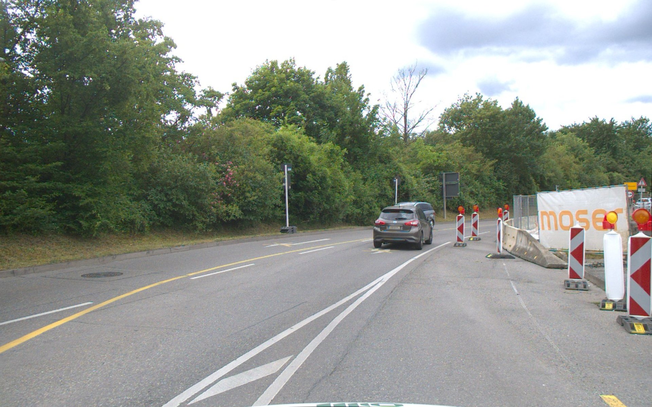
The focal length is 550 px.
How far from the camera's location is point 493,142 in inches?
2142

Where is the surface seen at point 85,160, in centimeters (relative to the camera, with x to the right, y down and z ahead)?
(-764, -117, 1703)

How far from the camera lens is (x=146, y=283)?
35.6 ft

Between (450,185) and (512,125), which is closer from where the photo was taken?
(450,185)

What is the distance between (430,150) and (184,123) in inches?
972

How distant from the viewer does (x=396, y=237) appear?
63.2 ft

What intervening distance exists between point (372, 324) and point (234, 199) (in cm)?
1653

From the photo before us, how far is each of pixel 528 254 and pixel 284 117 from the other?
25.3 meters

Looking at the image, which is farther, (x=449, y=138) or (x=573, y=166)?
(x=573, y=166)

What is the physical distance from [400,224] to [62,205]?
435 inches

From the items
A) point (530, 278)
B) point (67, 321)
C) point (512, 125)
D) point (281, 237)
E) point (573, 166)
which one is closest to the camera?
point (67, 321)

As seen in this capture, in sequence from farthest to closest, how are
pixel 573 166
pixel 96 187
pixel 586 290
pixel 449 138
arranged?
pixel 573 166 > pixel 449 138 > pixel 96 187 > pixel 586 290

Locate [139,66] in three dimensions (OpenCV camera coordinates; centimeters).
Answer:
(-563, -373, 1606)

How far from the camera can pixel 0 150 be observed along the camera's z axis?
808 centimetres

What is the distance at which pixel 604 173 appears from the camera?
7483 centimetres

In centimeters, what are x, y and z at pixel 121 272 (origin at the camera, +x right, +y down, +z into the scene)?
(-474, 156, 1240)

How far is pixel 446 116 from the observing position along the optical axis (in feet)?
189

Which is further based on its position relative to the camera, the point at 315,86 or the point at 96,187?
the point at 315,86

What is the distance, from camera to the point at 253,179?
940 inches

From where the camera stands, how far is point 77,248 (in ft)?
52.7

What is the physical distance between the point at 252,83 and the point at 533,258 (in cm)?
2649

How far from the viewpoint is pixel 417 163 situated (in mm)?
47572

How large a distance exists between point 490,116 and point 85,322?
5354 centimetres
